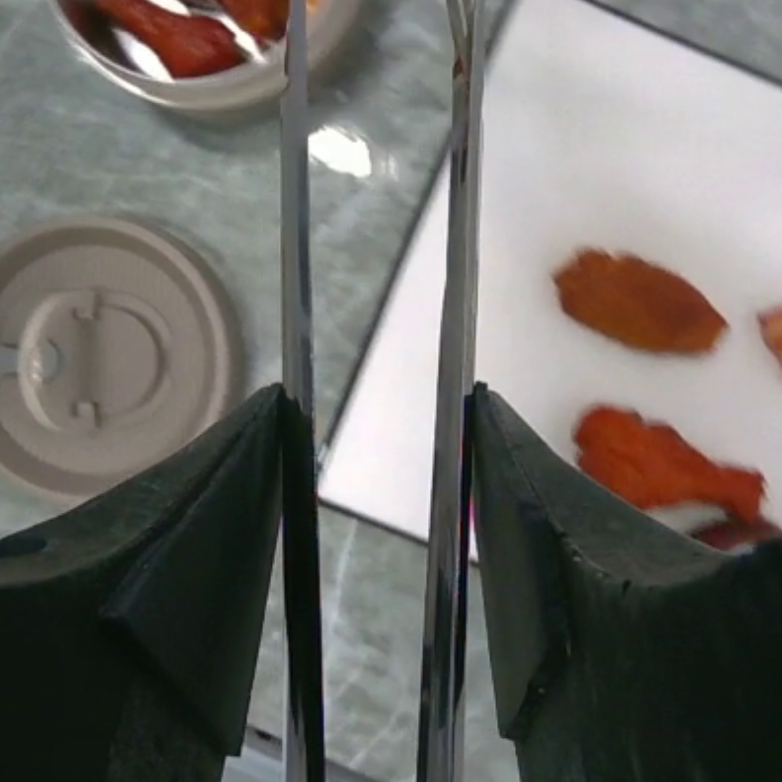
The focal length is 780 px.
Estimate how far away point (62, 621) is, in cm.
5.5
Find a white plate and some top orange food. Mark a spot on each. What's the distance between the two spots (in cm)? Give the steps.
White plate: at (636, 143), depth ≈ 29.4 cm
Top orange food: at (619, 295), depth ≈ 28.9 cm
Gap in the image plane ≈ 5.9 cm
Depth gap = 29.4 - 28.9 = 0.5 cm
Distance = √(gap in the image plane² + depth gap²) = √(5.9² + 0.5²) = 5.9 cm
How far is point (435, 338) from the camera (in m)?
0.30
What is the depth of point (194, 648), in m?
0.09
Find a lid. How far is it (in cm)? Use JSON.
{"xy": [97, 350], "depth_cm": 30.3}
